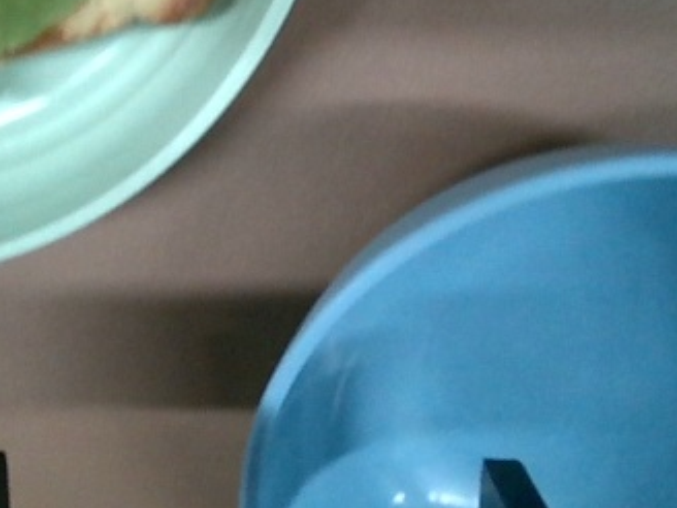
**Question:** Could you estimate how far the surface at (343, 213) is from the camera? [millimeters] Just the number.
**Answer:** 181

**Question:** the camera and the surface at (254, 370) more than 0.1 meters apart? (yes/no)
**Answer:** Yes.

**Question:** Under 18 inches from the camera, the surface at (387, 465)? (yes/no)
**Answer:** Yes.

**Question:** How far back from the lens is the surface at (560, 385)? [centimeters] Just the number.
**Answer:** 19.0

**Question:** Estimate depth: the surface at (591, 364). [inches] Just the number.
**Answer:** 7.4

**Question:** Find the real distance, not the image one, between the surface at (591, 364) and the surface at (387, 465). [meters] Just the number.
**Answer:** 0.052

